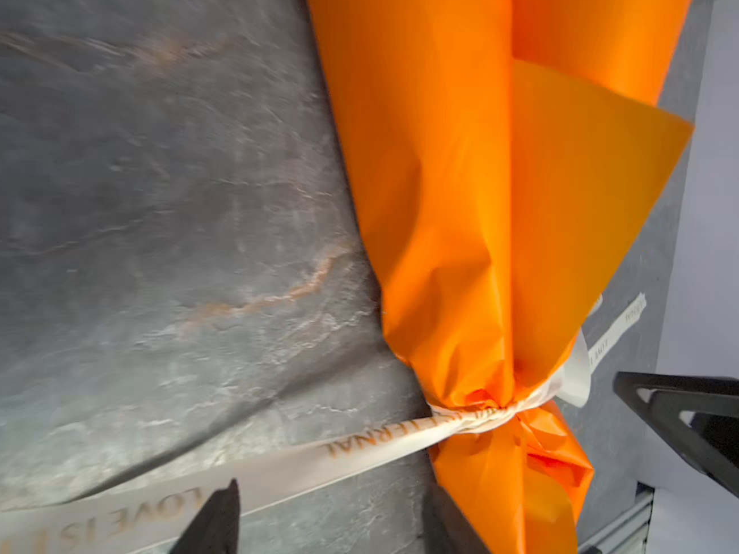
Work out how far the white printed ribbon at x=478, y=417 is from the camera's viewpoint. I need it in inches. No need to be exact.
8

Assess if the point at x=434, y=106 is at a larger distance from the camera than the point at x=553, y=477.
no

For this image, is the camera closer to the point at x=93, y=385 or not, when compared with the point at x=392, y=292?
yes

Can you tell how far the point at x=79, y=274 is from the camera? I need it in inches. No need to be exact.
5

